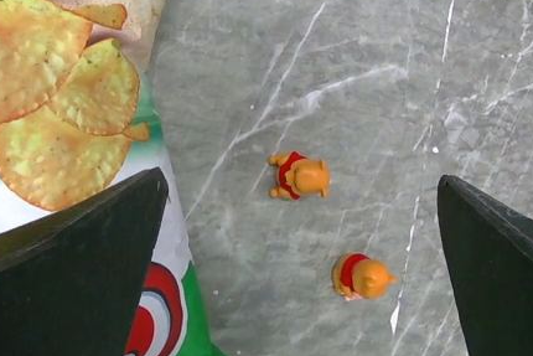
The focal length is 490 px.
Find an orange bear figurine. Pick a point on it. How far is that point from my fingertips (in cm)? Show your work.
Where the fingertips would meet: at (298, 182), depth ≈ 14.9 cm
Orange bear figurine: at (360, 277), depth ≈ 32.7 cm
Forward = object depth - fingertip depth = 32.7 - 14.9 = 17.8 cm
Right of the fingertips ≈ 3.4 cm
Down from the fingertips ≈ 8.5 cm
Total distance = √(forward² + right² + down²) = √(17.8² + 3.4² + 8.5²) = 20.0 cm
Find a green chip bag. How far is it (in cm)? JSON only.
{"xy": [42, 15], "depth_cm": 20.4}
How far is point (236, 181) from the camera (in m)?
0.330
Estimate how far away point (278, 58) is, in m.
0.349
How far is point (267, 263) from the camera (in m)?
0.336
